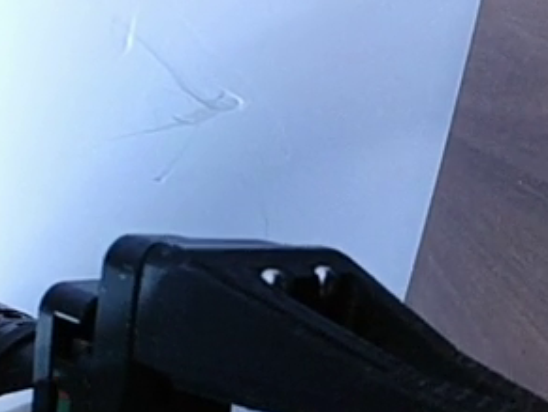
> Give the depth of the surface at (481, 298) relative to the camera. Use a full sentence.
The distance between the lens and the surface at (481, 298) is 28.6cm.
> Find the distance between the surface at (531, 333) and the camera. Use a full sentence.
In camera coordinates, the surface at (531, 333) has a depth of 23.0cm.
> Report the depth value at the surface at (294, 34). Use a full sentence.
The camera's distance to the surface at (294, 34) comes out to 41.3cm.
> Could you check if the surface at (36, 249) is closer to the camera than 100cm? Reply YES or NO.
YES.
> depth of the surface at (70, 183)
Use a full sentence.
By my estimate, the surface at (70, 183) is 45.3cm from the camera.
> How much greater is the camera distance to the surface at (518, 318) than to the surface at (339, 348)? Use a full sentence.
The additional distance from the camera to the surface at (518, 318), beyond the surface at (339, 348), is 14.7cm.
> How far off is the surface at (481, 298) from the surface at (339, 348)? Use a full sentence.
A straight line from the surface at (339, 348) to the surface at (481, 298) would be 20.8cm long.
